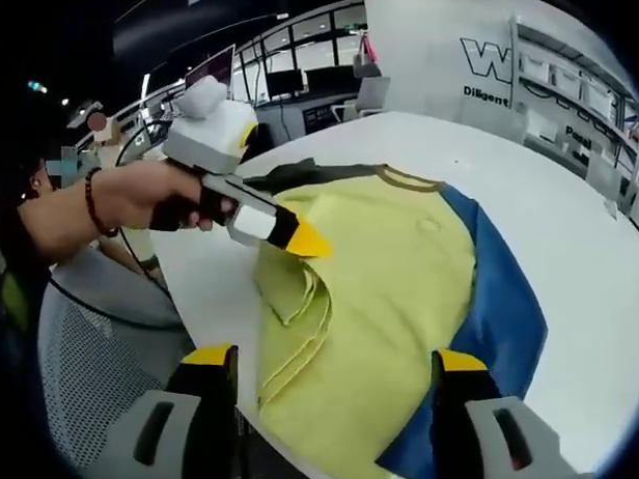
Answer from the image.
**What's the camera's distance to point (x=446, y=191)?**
33 centimetres

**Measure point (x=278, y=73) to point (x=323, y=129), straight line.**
113 centimetres

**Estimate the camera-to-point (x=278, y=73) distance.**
218 centimetres

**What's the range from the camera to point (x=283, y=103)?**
206 centimetres

